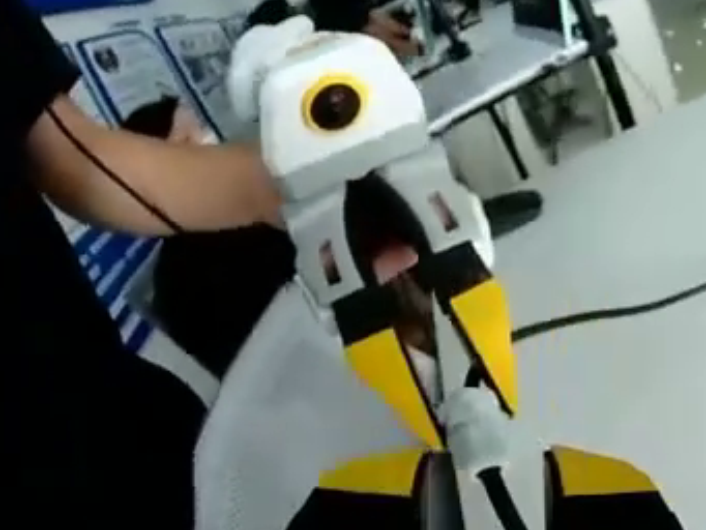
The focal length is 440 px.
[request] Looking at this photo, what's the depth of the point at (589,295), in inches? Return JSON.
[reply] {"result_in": 14.2}
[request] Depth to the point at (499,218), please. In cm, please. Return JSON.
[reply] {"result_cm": 51.0}
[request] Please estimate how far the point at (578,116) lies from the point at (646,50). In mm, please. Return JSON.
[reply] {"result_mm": 805}
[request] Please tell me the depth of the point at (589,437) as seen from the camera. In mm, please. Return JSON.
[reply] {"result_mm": 263}
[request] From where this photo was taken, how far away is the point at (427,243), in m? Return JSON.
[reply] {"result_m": 0.172}
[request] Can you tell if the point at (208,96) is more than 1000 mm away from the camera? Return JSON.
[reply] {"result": true}
